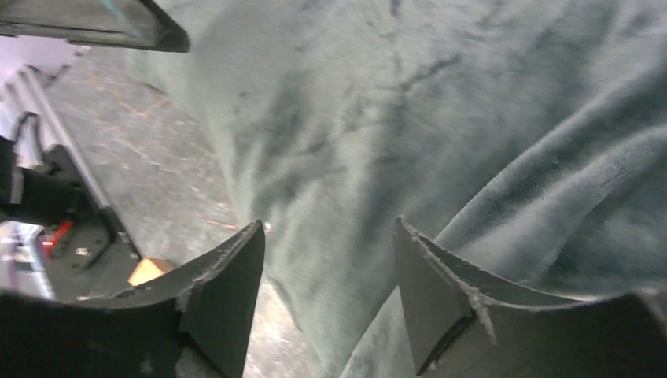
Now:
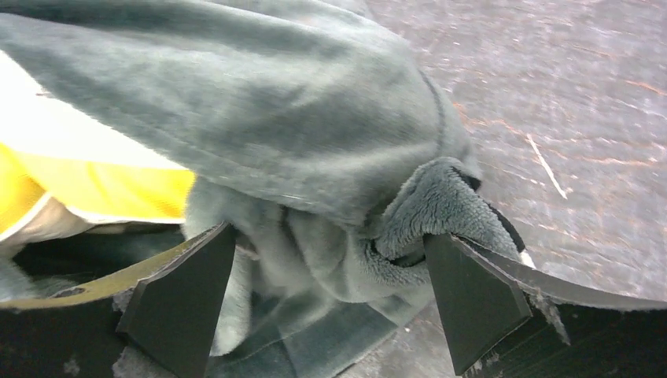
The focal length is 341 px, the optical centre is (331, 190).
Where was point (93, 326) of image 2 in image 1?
on the gripper
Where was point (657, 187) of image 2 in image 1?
out of view
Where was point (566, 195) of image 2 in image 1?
out of view
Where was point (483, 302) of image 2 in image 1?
on the gripper
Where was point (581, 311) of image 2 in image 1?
on the gripper
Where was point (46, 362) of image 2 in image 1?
on the gripper
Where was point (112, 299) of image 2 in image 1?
on the gripper
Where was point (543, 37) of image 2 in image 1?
out of view
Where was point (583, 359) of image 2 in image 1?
on the gripper
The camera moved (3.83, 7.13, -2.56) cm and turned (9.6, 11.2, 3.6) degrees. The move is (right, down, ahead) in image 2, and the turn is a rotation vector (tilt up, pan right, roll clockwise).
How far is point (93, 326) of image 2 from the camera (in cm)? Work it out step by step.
In image 1: it moves with the camera, so can't triangulate
Depth by eye ≈ 6.2 cm
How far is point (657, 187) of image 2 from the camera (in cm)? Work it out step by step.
In image 1: out of view, so can't triangulate
Depth by eye ≈ 29.0 cm
